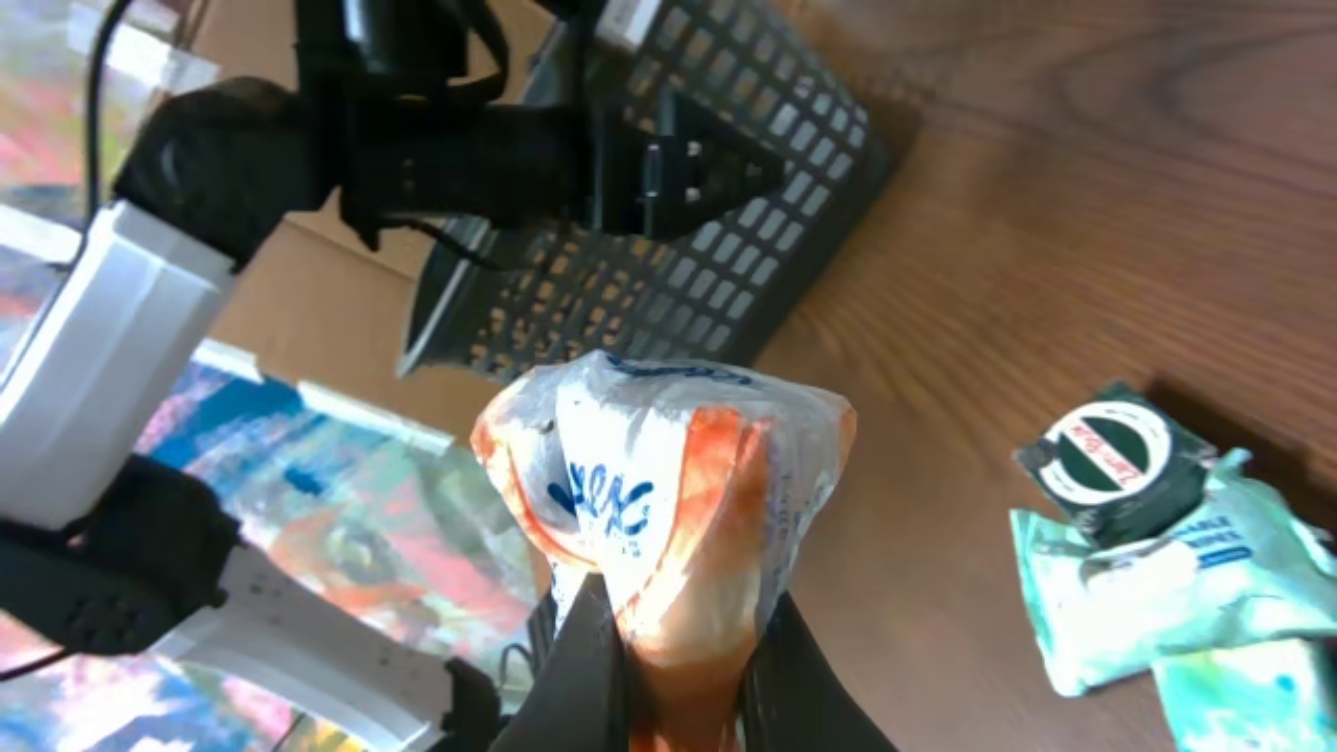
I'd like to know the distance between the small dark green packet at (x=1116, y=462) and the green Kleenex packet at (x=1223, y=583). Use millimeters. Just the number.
67
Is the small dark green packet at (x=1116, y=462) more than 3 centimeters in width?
Yep
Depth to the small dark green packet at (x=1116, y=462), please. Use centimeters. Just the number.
30.6
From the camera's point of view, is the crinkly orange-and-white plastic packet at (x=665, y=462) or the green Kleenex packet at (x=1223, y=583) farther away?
green Kleenex packet
